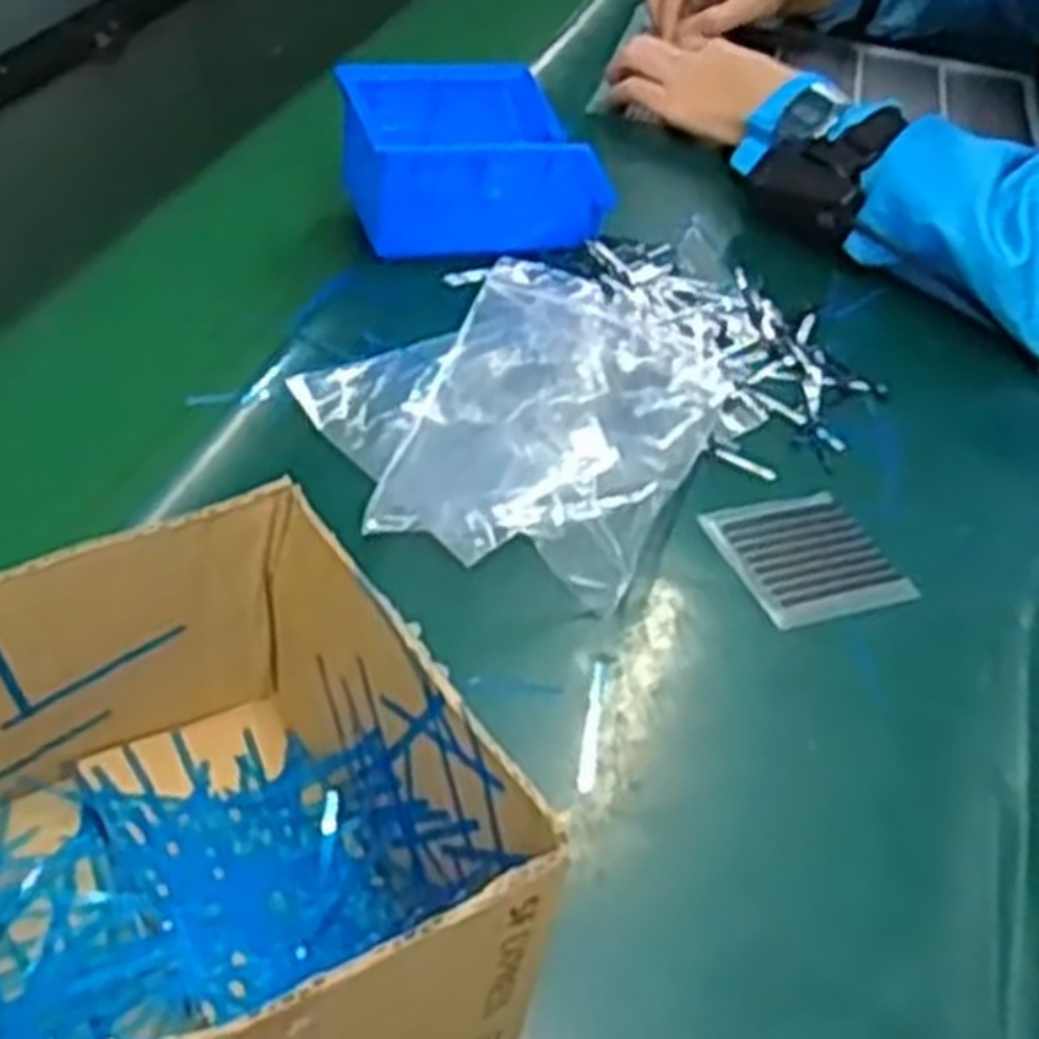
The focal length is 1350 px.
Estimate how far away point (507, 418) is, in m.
0.608
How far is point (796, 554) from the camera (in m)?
0.577
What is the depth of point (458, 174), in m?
0.739
